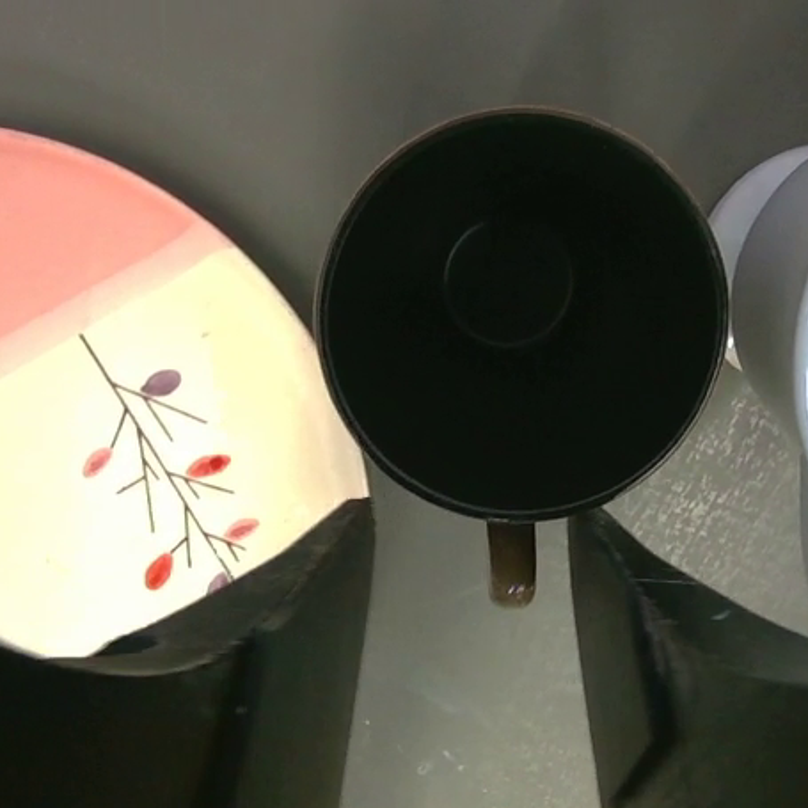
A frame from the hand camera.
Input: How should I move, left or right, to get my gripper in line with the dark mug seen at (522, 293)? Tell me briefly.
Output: The dark mug seen at (522, 293) lies to the gripper's right.
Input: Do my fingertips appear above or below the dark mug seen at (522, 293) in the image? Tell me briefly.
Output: In the image, the fingertips are below the dark mug seen at (522, 293).
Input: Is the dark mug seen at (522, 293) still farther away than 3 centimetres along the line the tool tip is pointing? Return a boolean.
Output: true
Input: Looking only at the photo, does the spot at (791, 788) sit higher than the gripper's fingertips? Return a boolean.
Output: False.
